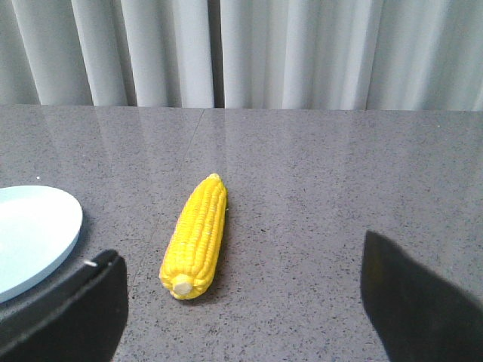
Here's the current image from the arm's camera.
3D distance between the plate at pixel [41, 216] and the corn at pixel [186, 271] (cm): 22.8
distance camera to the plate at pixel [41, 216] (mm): 441
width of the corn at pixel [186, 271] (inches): 1.8
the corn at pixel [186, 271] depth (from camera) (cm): 31.6
